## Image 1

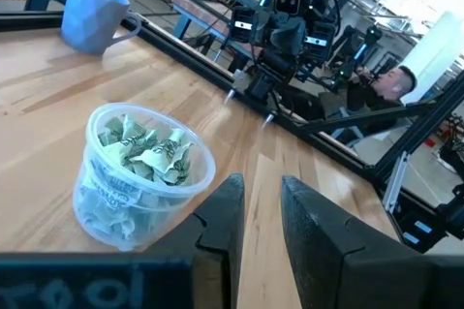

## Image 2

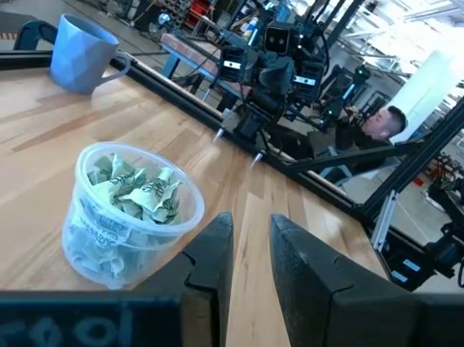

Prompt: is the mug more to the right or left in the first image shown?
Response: left

